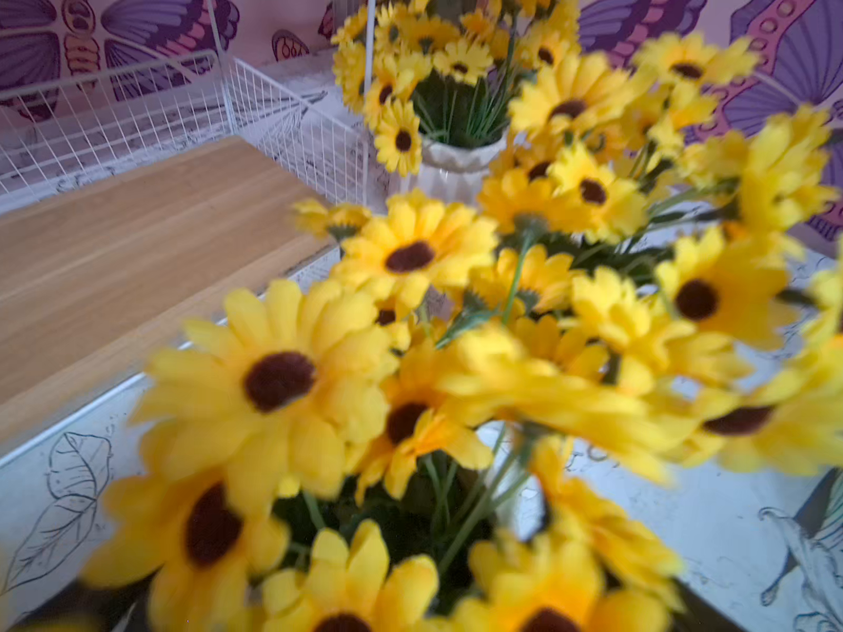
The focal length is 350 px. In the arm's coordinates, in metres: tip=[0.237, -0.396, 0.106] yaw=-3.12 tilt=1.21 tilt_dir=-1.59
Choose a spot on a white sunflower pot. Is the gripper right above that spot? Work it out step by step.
White sunflower pot: pixel (454, 169)
Where the gripper would land: (363, 568)
Error right in the picture ≈ 0.057 m
Error up in the picture ≈ 0.220 m
Picture right, in the arm's axes = (cos(yaw), sin(yaw)) = (cos(-3.12), sin(-3.12)) = (-1.000, -0.022)
Picture up, in the arm's axes = (-sin(yaw), cos(yaw)) = (0.022, -1.000)
Move = error right × picture right + error up × picture up = 0.057 × (-1.000, -0.022) + 0.220 × (0.022, -1.000) = (-0.052, -0.221) m
Target = tip + move = (0.237, -0.396) + (-0.052, -0.221) = (0.185, -0.617) m
Distance to move = √((-0.052)² + (-0.221)²) = 0.227 m
Lined up (within 0.02 m)? 0.227 ≥ 0.02, so no
